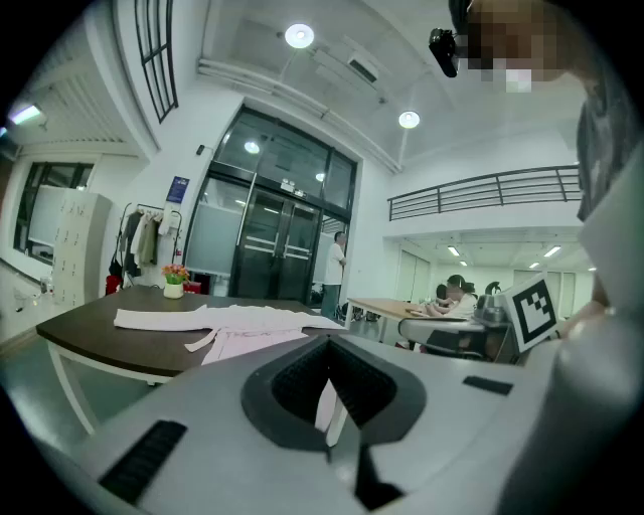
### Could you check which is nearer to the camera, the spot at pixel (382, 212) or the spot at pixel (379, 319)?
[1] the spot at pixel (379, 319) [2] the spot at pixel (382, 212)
[1]

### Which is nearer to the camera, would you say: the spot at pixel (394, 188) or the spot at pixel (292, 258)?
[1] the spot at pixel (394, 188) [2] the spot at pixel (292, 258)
[2]

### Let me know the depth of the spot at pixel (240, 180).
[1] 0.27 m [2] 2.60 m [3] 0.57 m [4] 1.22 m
[2]

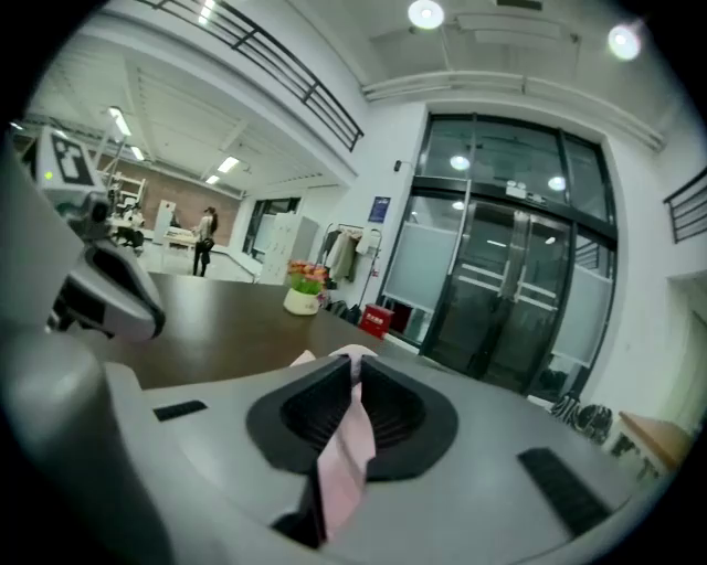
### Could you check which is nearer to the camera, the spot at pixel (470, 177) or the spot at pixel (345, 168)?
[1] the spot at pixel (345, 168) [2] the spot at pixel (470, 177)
[2]

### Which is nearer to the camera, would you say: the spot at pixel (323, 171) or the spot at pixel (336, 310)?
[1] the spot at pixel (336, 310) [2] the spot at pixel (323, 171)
[1]

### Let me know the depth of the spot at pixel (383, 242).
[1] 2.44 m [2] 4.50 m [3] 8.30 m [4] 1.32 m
[1]

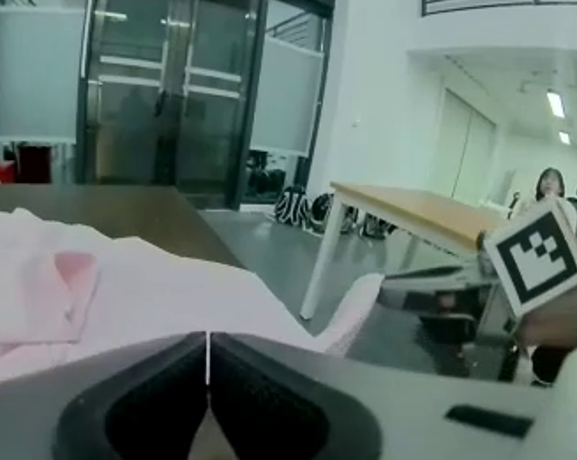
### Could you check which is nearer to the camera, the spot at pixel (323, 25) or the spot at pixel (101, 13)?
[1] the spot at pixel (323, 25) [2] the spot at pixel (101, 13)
[2]

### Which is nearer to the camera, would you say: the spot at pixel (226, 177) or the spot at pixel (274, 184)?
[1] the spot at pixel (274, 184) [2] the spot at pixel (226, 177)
[2]

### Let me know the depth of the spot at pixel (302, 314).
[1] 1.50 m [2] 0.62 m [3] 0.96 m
[1]

